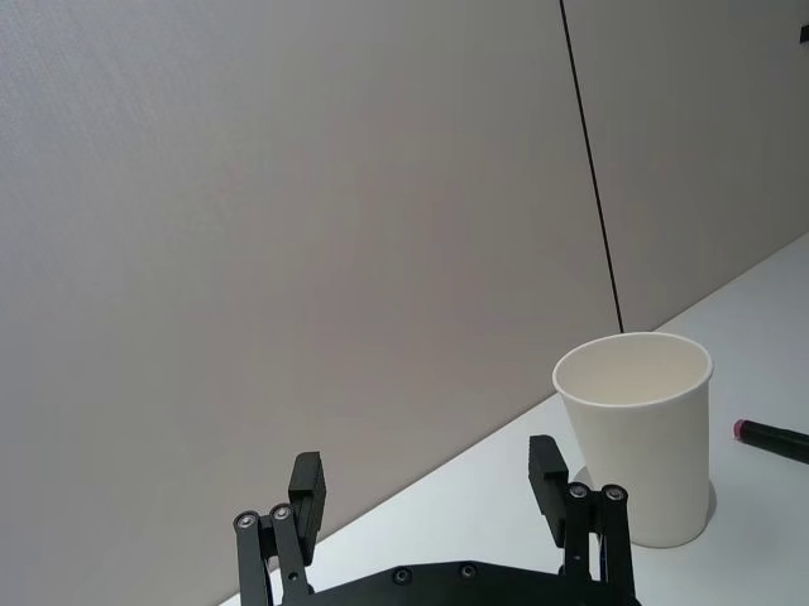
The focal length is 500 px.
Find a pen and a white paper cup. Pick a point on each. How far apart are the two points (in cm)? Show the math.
Pen: at (785, 442), depth ~ 32.9 cm
White paper cup: at (633, 388), depth ~ 33.0 cm
Difference in the image plane ~ 10.8 cm
Depth difference = 33.0 - 32.9 = 0.1 cm
Total distance = sqrt(difference in the image plane**2 + depth difference**2) = sqrt(10.8**2 + 0.1**2) = 10.8 cm
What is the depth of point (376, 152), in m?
0.375
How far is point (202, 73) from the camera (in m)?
0.314
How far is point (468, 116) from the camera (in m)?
0.408
